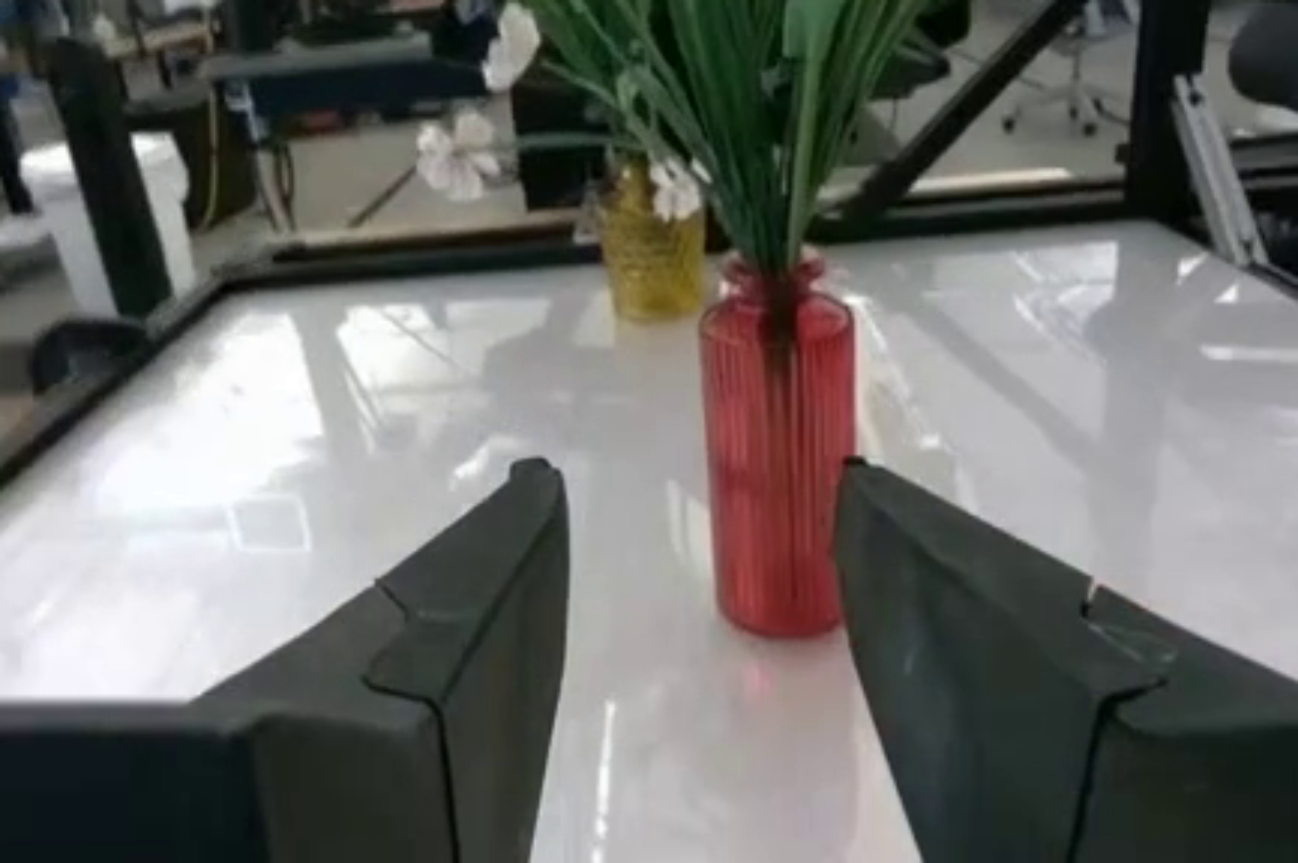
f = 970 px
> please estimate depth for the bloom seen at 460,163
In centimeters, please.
Approximately 38.3 cm
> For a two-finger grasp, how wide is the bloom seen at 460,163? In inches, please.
Approximately 1.2 in
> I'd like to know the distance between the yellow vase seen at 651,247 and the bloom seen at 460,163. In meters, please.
Approximately 0.250 m
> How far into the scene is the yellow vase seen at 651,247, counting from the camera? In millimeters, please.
Approximately 618 mm
